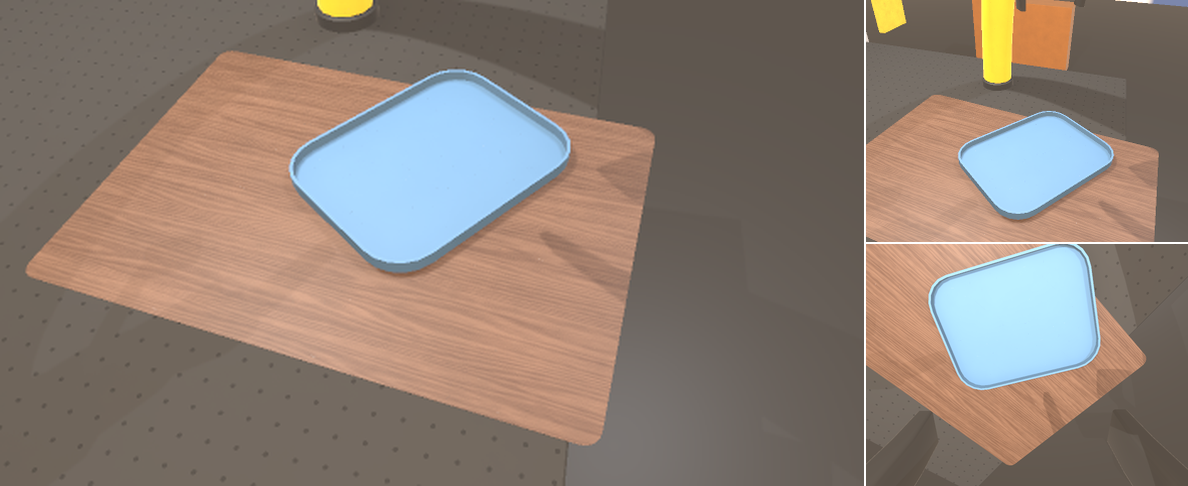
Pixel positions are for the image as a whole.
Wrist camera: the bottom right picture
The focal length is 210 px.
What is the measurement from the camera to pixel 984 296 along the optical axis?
353 mm

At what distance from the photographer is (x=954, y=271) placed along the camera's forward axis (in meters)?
0.340

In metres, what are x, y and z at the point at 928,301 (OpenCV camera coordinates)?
(-0.164, -0.106, 0.343)

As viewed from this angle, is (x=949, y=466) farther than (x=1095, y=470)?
No

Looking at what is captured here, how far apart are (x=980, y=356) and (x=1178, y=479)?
359 mm

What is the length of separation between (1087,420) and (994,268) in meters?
1.129

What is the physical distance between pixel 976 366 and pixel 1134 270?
32.1 centimetres

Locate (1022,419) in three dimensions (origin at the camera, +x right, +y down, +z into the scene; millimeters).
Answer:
(-11, 118, 454)

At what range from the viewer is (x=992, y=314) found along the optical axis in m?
0.365

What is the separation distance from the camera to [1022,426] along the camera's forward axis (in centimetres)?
46.2

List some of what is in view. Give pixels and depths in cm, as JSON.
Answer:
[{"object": "tray", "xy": [1018, 316], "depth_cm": 36.6}]

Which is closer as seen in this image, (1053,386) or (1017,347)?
(1017,347)

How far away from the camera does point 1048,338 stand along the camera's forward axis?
382mm

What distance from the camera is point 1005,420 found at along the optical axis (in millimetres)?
455

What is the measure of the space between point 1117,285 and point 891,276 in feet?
1.234

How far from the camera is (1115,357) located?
0.401 metres

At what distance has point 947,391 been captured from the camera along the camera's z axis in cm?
42.5
